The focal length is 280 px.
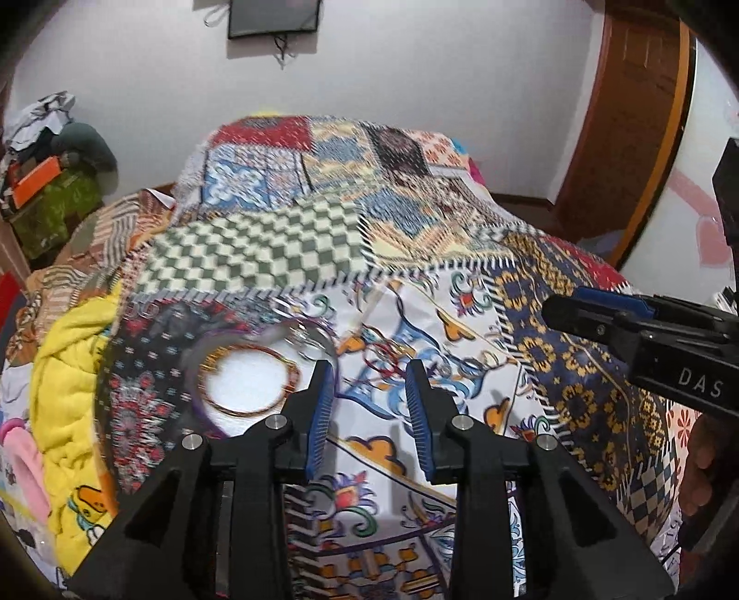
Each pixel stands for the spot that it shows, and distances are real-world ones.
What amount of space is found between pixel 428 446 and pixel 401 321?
15.9 cm

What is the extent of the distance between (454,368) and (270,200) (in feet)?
1.407

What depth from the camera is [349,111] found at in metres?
1.200

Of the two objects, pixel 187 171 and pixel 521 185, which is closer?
pixel 187 171

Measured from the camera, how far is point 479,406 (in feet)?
0.611

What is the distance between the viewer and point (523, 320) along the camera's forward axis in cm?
25.5

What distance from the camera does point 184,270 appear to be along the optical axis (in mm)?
231

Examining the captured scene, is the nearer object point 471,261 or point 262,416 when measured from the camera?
point 262,416

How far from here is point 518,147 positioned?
1.553 m

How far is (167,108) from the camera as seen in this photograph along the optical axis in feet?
2.796

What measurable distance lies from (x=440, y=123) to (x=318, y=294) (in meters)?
1.537

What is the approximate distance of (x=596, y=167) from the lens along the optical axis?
135.6cm

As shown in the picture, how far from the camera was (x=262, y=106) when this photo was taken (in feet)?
3.444

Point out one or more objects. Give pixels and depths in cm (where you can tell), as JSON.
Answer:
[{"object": "purple heart-shaped jewelry box", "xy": [203, 369], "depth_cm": 15.5}, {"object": "thin reddish strand", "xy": [384, 360]}]

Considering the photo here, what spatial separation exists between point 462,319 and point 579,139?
2201 millimetres

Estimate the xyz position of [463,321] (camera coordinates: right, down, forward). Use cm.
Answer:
(8.1, 2.1, 24.1)

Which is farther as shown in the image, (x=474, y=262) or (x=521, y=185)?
(x=521, y=185)

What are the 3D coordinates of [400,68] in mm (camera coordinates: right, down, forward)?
(148, -1137, 1063)
